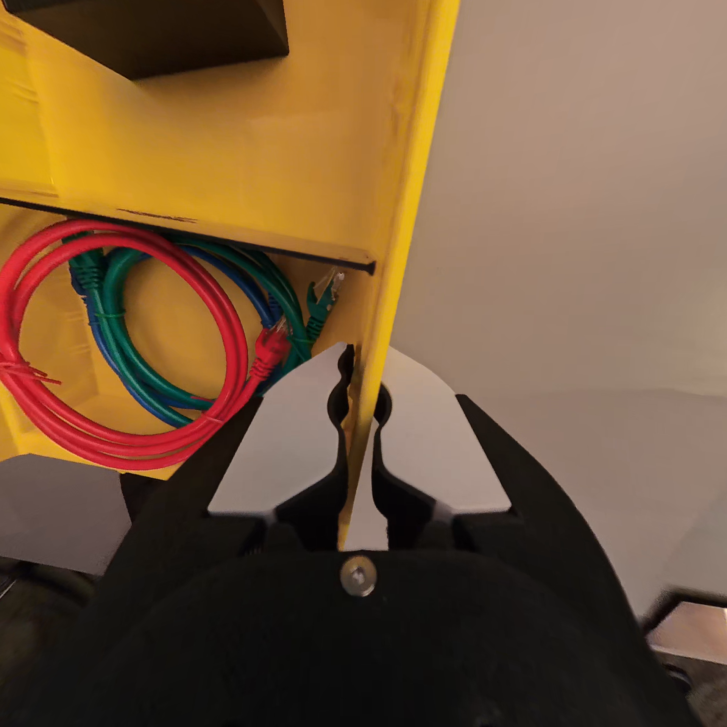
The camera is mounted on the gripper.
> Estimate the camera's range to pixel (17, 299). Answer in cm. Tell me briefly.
Looking through the camera, pixel (17, 299) is about 14.3 cm away.
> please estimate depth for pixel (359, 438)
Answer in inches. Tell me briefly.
From the lens, pixel (359, 438) is about 4.0 in away.
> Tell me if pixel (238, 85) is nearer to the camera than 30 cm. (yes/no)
yes
